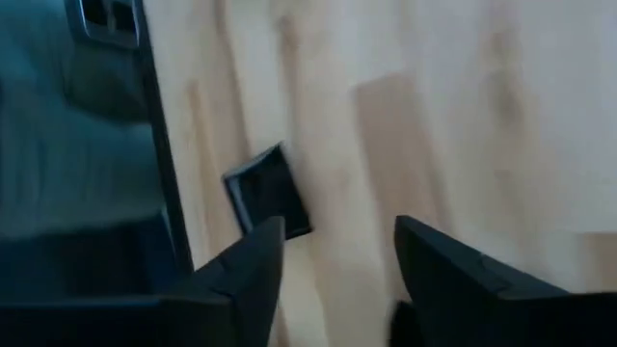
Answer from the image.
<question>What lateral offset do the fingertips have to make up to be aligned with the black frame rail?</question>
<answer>Something like 0.158 metres left.</answer>
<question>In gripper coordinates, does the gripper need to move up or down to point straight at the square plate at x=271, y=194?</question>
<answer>Move the gripper down.</answer>
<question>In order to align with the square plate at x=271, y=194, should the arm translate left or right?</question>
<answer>The square plate? left.</answer>
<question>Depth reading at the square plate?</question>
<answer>I'd estimate 0.226 metres.</answer>
